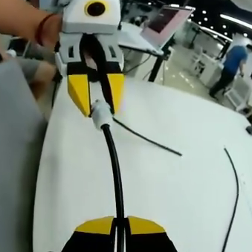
Ignore everything else; how wide is the gland at [101, 112]? Measure in cm. Just the number.
1.9
